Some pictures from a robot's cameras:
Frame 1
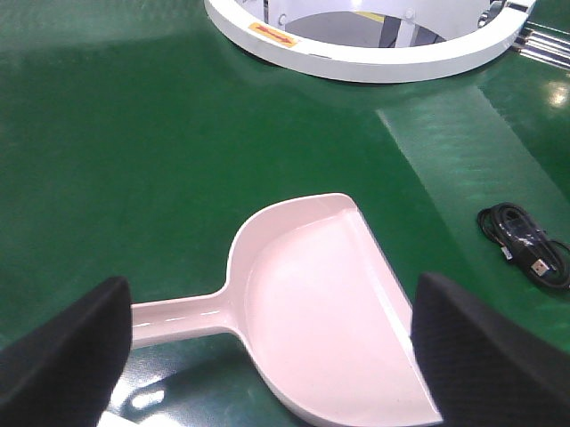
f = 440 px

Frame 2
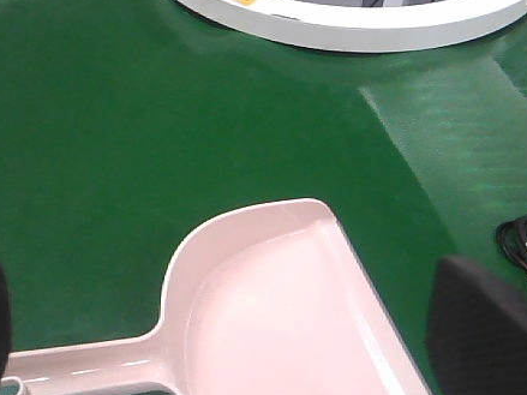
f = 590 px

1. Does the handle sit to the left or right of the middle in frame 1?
left
